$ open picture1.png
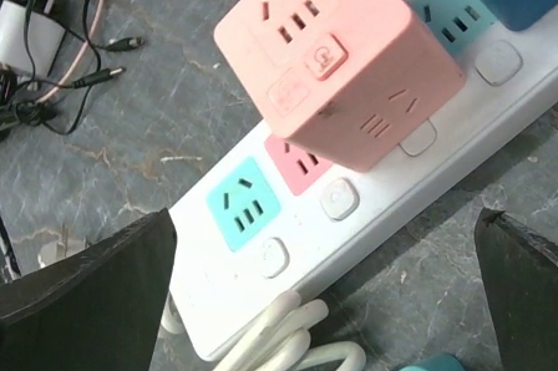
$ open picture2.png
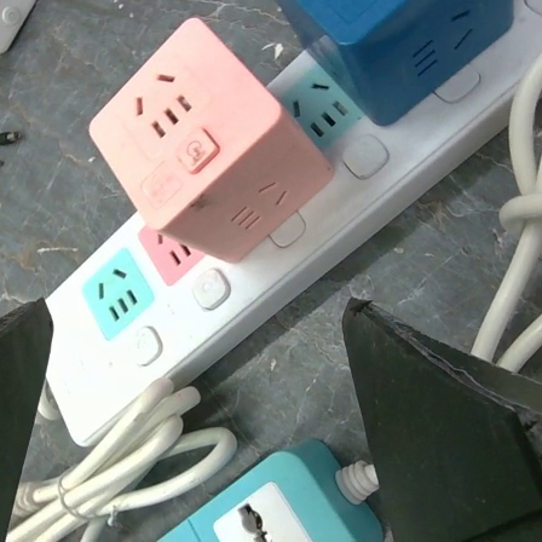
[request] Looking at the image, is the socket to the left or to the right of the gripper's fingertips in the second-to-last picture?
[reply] right
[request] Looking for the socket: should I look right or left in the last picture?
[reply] right
